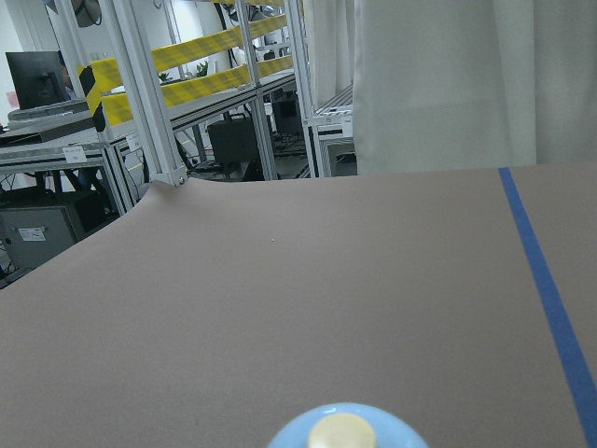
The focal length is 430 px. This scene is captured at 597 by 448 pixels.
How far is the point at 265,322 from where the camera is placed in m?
0.27

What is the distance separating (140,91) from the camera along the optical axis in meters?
0.51

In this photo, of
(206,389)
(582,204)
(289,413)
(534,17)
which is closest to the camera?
(289,413)

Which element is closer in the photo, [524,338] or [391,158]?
[524,338]

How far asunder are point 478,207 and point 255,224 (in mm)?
205

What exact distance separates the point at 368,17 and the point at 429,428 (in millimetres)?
952

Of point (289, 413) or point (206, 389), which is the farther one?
point (206, 389)

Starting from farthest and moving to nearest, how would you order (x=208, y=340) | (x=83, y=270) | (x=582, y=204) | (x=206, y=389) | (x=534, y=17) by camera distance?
1. (x=534, y=17)
2. (x=83, y=270)
3. (x=582, y=204)
4. (x=208, y=340)
5. (x=206, y=389)

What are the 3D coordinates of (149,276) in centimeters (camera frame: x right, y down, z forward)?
(-12.3, 4.2, 35.8)

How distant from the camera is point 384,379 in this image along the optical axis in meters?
0.21

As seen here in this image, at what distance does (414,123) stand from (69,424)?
95.4cm

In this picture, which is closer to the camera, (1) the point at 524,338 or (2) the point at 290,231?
(1) the point at 524,338

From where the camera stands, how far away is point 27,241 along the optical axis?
6.401ft

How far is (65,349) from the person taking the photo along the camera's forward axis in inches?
11.00

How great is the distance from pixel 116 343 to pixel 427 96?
0.91 metres

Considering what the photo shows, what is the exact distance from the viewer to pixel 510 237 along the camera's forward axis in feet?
1.04

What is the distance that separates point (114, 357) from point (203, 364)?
6.2cm

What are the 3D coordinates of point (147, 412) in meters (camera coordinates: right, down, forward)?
(-0.075, 0.093, 0.217)

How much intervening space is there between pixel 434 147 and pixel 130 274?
2.754 ft

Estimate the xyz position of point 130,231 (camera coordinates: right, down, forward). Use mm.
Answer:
(-178, 5, 458)

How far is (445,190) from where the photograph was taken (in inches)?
16.59

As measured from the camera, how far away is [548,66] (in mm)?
897

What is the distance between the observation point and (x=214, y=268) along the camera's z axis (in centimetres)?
35.4
